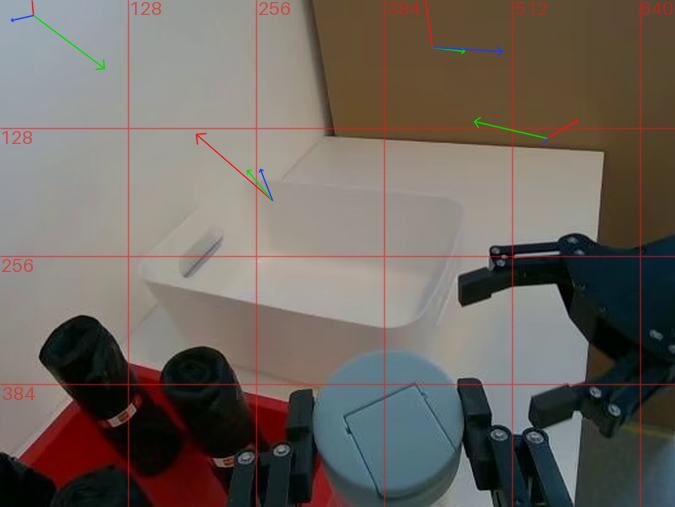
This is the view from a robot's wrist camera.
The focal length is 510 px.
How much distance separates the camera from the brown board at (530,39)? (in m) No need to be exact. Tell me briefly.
Maybe 0.71 m.

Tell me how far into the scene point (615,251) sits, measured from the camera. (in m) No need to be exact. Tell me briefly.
0.26 m or so.

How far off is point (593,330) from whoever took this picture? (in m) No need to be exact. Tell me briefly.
Close to 0.24 m.

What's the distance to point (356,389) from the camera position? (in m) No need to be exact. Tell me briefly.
0.17 m.

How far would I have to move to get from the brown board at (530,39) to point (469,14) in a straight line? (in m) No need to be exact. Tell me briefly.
0.10 m or so.

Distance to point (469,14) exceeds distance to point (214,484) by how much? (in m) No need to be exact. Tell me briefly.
0.29 m, approximately.

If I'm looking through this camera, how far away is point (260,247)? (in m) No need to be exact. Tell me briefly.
0.66 m, roughly.

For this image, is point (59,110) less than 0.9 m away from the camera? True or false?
True

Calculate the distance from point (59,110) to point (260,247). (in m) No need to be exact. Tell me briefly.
0.27 m or so.

